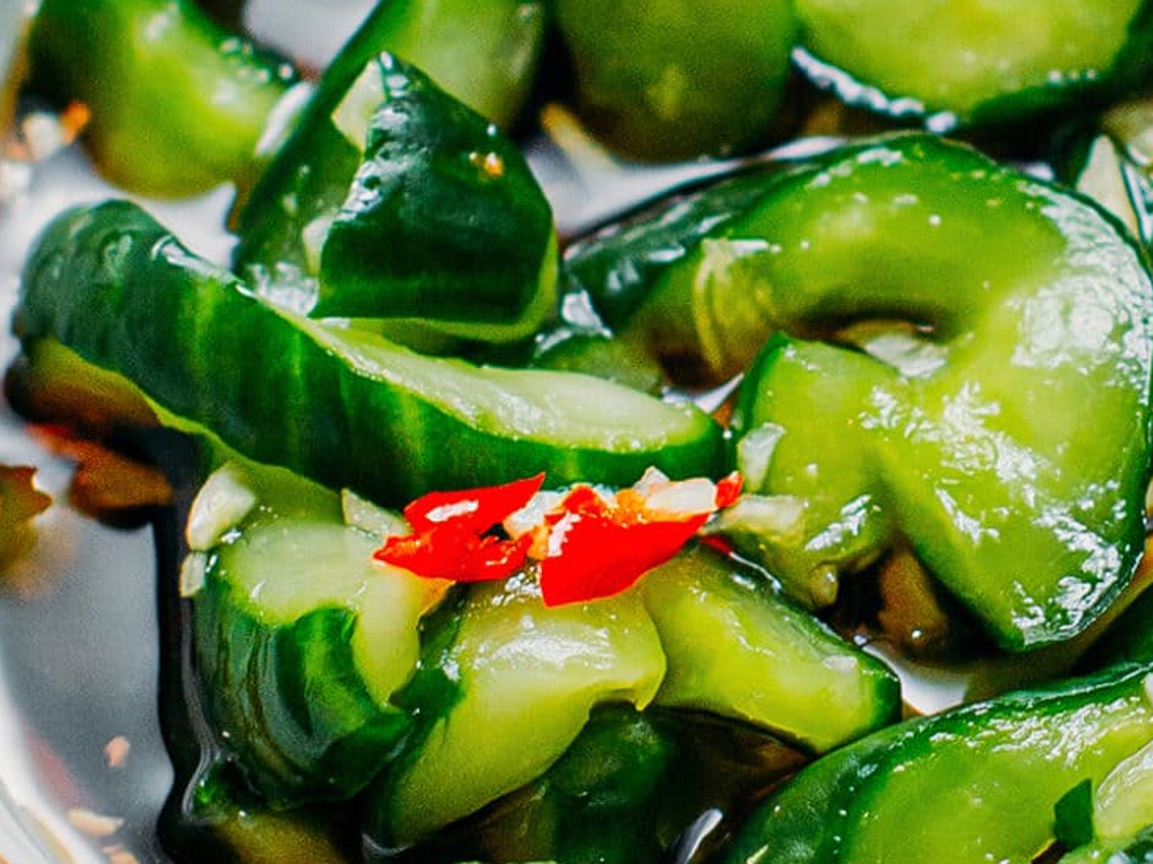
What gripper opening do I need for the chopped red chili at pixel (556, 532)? About 0.3 in, judging by the image.
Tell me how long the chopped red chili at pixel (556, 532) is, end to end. Somewhere around 1.0 in.
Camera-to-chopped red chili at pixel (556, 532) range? Its depth is about 11.4 in.
